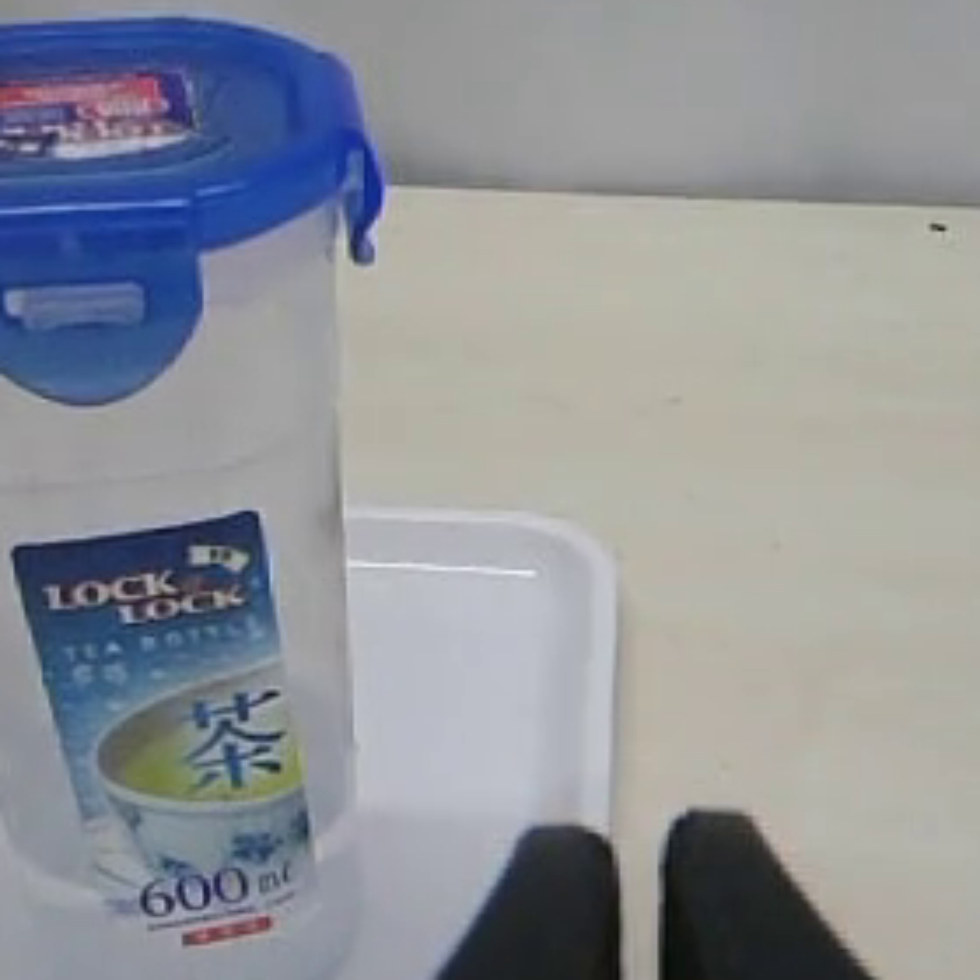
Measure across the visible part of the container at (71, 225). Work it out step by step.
Physical size ≈ 17.7 cm
Edge pixels: (5, 28), (356, 913)
Size in the image = √((356 - 5)² + (913 - 28)²) = 952 px
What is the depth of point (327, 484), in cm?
28.2
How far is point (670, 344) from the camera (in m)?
0.581
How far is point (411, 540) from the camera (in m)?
0.470
